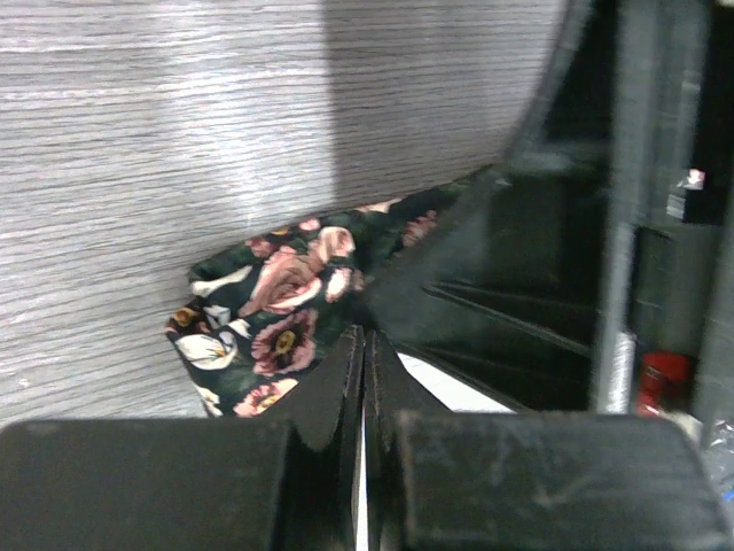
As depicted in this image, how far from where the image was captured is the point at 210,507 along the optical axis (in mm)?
30

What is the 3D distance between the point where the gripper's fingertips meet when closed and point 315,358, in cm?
1.8

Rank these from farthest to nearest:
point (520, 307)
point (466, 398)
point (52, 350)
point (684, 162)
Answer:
point (466, 398), point (52, 350), point (520, 307), point (684, 162)

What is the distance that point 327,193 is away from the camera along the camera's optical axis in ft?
0.526

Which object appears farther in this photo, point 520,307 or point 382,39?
point 382,39

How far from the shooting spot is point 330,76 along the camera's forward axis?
15.1cm

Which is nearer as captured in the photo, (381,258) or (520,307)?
(520,307)

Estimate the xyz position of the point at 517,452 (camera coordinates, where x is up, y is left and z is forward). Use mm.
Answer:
(-12, -10, 32)

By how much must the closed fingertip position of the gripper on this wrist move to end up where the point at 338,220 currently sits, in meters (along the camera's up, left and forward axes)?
(0.036, 0.007, 0.009)

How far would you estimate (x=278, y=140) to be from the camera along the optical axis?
14.9 cm

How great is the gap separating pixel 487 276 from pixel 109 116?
0.106 metres

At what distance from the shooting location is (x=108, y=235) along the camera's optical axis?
0.449 feet

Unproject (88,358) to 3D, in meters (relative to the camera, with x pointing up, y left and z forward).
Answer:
(-0.024, 0.081, 0.143)

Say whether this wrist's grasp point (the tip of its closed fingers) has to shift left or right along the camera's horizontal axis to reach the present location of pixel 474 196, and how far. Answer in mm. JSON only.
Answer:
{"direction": "right", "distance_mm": 25}

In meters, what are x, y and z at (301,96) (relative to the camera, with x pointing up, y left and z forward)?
(0.053, 0.020, 0.149)

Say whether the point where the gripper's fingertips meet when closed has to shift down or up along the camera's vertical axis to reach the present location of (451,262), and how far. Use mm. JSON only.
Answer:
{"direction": "up", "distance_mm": 22}

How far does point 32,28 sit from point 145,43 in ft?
0.081

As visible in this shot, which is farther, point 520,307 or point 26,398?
point 26,398

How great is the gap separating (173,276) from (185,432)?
0.401 ft

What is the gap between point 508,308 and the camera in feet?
0.386

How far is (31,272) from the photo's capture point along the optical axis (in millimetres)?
131

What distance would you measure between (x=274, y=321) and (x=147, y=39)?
83 mm

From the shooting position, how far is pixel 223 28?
135 mm

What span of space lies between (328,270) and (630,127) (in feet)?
0.321

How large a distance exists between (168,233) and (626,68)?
4.75 inches

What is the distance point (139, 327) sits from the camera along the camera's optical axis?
14.7 centimetres

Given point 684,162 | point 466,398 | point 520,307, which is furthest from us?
point 466,398
